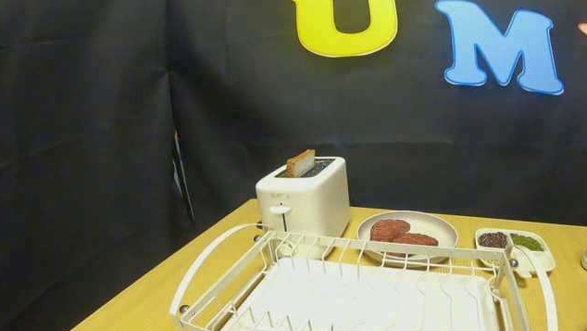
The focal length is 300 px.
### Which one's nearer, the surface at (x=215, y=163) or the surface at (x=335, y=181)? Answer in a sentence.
The nearer to the camera, of the surface at (x=215, y=163) and the surface at (x=335, y=181), is the surface at (x=335, y=181).

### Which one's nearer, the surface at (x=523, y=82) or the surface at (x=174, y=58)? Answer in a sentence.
The nearer to the camera, of the surface at (x=523, y=82) and the surface at (x=174, y=58), is the surface at (x=523, y=82).

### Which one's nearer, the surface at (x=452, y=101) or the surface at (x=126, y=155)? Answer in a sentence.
The nearer to the camera, of the surface at (x=452, y=101) and the surface at (x=126, y=155), is the surface at (x=452, y=101).

